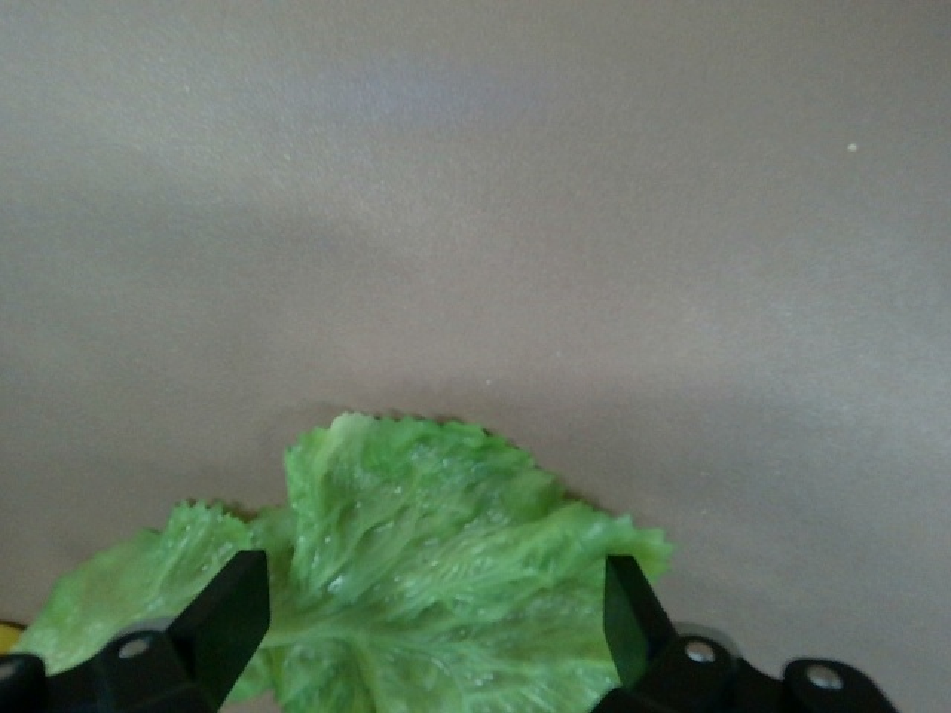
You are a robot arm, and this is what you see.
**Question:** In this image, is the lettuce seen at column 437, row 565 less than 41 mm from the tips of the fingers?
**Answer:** Yes.

